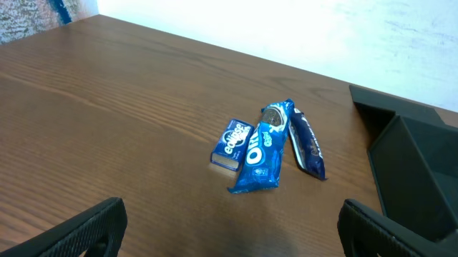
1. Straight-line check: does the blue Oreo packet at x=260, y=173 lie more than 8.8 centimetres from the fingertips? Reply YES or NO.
YES
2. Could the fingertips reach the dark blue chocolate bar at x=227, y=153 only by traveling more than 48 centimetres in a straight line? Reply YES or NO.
NO
